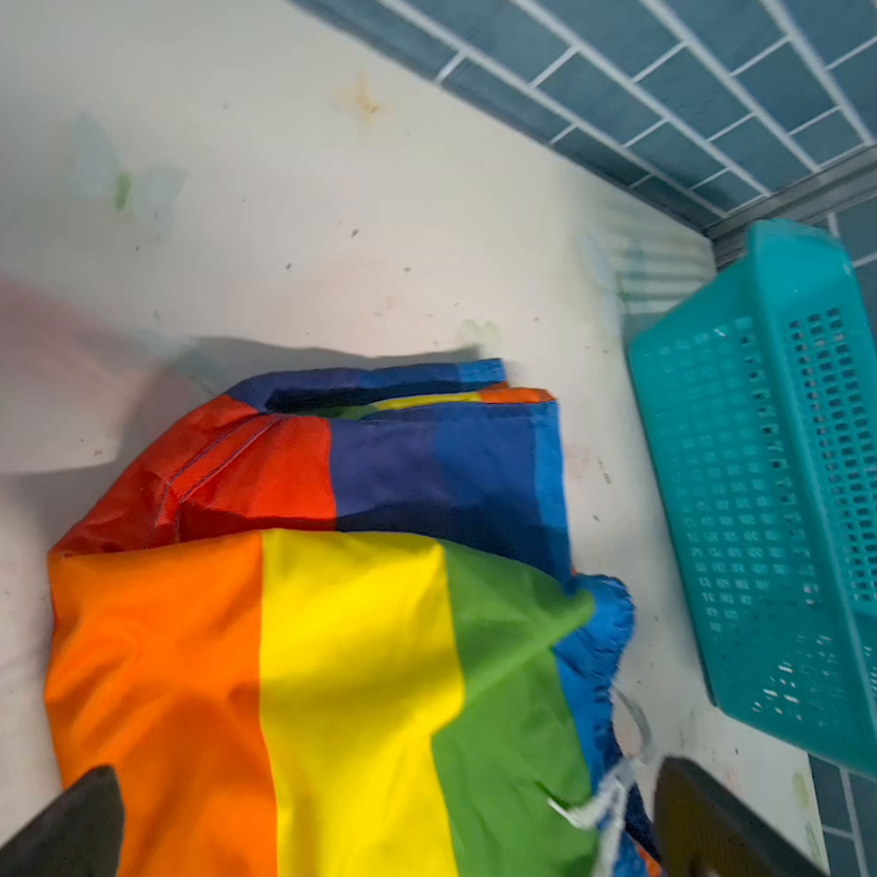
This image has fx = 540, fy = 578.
The depth of the teal perforated basket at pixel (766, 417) is 34.0 centimeters.
To line up with the teal perforated basket, the gripper must shift right.
